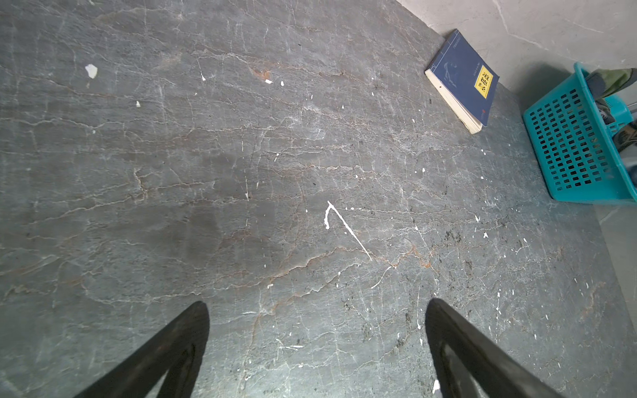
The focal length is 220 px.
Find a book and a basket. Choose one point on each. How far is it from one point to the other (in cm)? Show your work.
Book: pixel (459, 73), depth ≈ 38.5 cm
Basket: pixel (569, 119), depth ≈ 41.7 cm
Difference across the image ≈ 23.7 cm
Depth difference = 41.7 − 38.5 = 3.2 cm
Distance = √(difference across the image² + depth difference²) = √(23.7² + 3.2²) = 23.9 cm
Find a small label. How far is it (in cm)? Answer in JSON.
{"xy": [483, 82], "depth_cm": 41.6}
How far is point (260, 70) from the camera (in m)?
0.220
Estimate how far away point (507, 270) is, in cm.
31.9
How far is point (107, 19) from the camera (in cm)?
17.1
